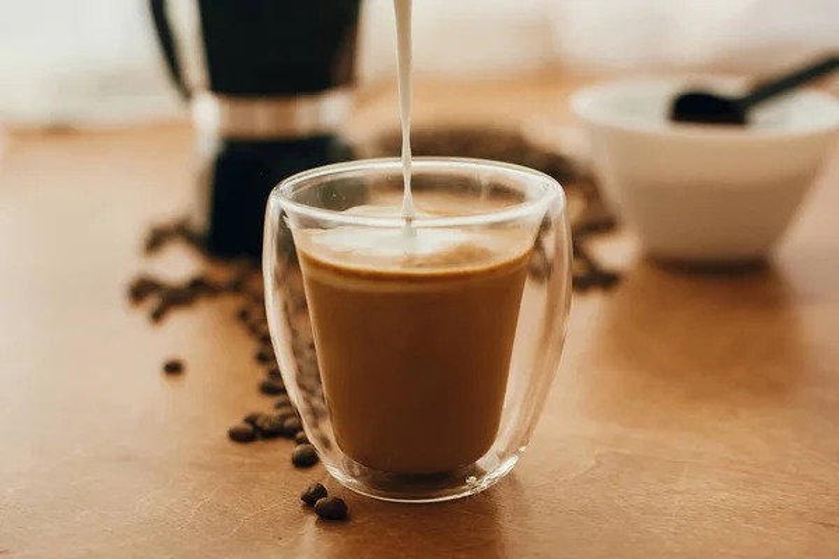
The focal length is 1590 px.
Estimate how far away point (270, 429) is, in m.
0.49
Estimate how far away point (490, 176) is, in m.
0.47
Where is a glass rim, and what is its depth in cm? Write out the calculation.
Position in the image: (427, 165)
Endpoints: (270, 196), (564, 190)
Size in pixels = sqrt((564 - 270)^2 + (196 - 190)^2) = 294 px
True size ≈ 8.4 cm
Distance = focal length * true size / size in pixels = 1590 * 8.4 / 294 = 45.4 cm
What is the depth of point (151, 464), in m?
0.47
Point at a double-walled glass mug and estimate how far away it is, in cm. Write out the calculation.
Position in the image: (417, 317)
Endpoints: (417, 158), (420, 499)
Size in pixels = sqrt((420 - 417)^2 + (499 - 158)^2) = 341 px
True size ≈ 9.6 cm
Distance = focal length * true size / size in pixels = 1590 * 9.6 / 341 = 44.8 cm
